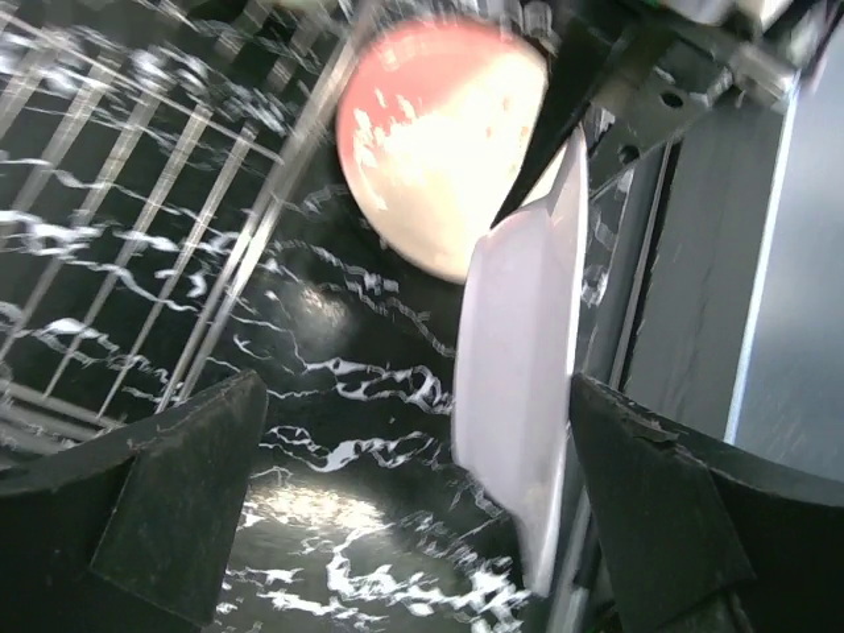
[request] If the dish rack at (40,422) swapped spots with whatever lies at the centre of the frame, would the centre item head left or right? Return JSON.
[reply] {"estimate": "left"}
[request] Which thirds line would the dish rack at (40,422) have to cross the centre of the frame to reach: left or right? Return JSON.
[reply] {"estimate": "right"}
